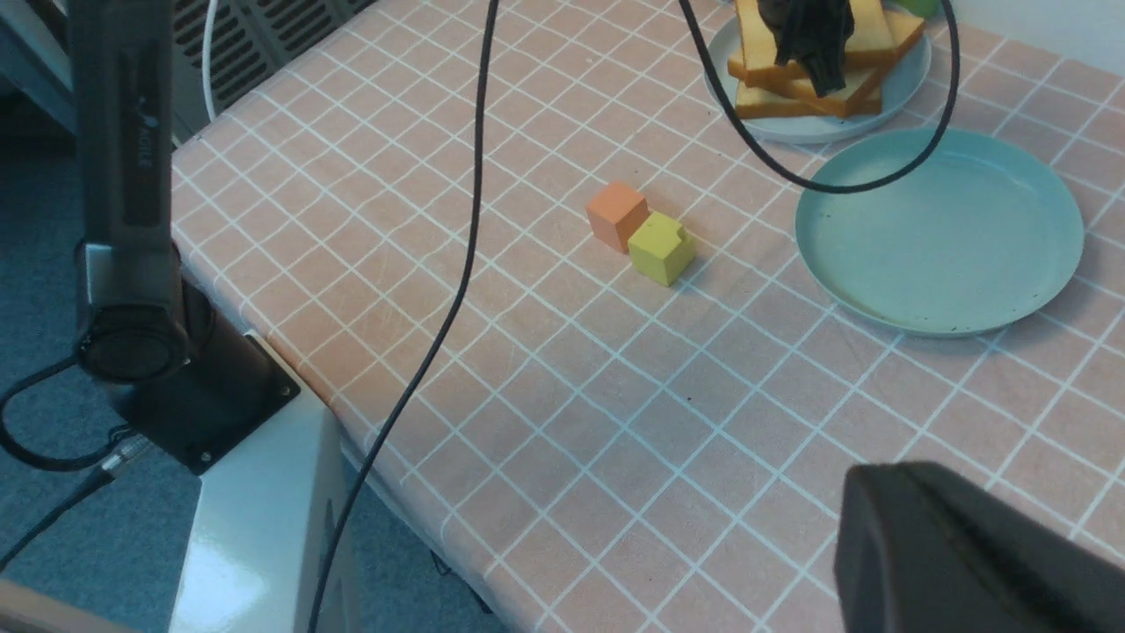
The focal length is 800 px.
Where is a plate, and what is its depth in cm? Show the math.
Pixel: (943, 251)
Opposite edges: (827, 291), (1067, 189)
Apparent size = √((1067 - 827)² + (291 - 189)²) = 261 px
True size ≈ 18.0 cm
Distance = focal length · true size / apparent size = 800 · 18.0 / 261 = 55.2 cm
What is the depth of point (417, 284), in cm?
66.0
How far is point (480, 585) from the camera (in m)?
0.522
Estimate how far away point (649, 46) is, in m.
0.771
